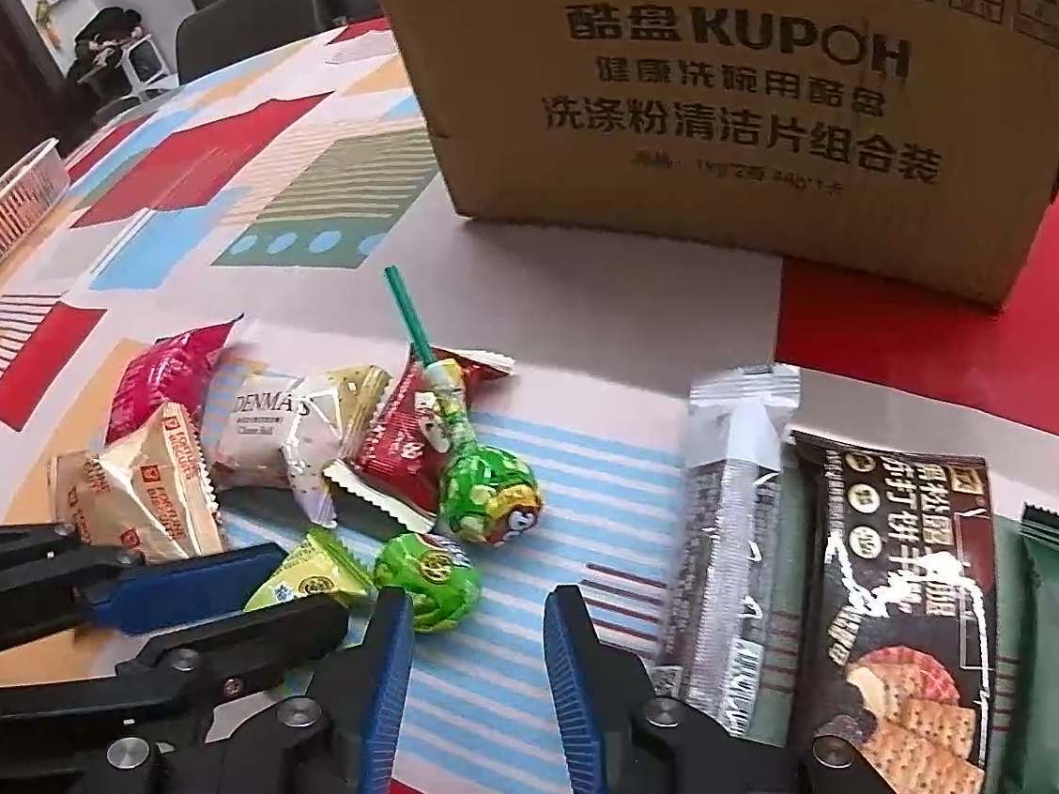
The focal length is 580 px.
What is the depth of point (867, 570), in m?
0.106
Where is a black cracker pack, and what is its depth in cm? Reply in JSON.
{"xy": [899, 610], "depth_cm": 9.9}
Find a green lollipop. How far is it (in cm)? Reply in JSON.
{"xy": [430, 567], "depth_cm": 13.0}
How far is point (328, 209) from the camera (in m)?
0.281
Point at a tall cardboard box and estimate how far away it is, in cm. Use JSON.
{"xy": [748, 83], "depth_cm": 13.1}
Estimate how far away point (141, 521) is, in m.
0.158
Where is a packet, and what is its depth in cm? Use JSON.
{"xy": [308, 577], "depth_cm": 14.9}
